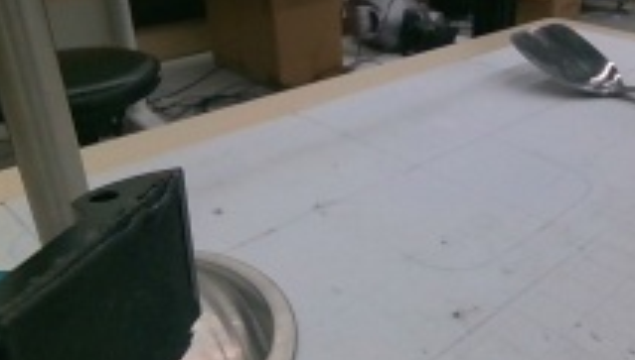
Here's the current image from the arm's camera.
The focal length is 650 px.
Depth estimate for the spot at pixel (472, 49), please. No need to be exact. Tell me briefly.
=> In camera coordinates, the spot at pixel (472, 49) has a depth of 67 cm.
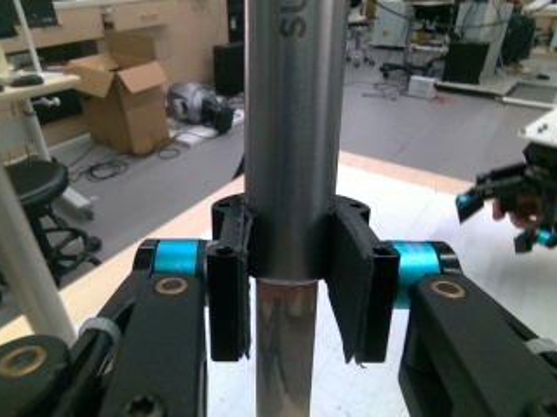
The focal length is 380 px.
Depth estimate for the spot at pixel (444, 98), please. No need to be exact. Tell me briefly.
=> In camera coordinates, the spot at pixel (444, 98) has a depth of 332 cm.
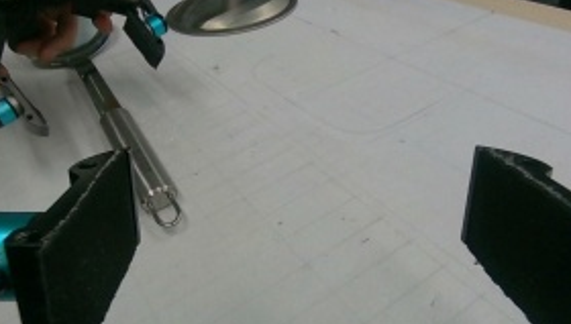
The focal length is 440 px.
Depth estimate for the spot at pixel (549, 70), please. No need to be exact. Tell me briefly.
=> In camera coordinates, the spot at pixel (549, 70) has a depth of 32 cm.
